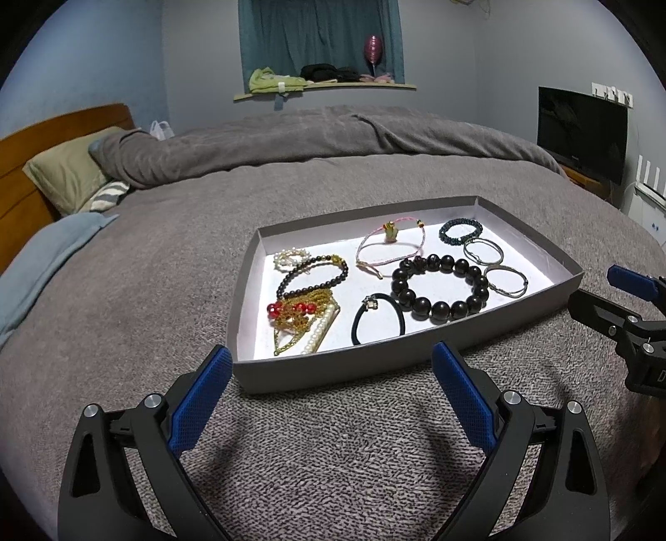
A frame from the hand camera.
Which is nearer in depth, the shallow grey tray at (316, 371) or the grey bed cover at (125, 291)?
the shallow grey tray
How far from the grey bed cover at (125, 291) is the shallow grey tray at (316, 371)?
29.0 centimetres
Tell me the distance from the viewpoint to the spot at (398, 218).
29.8 centimetres
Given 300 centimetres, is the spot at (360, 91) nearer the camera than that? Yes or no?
yes
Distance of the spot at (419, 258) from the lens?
22.9 centimetres
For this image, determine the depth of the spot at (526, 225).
22.2 centimetres
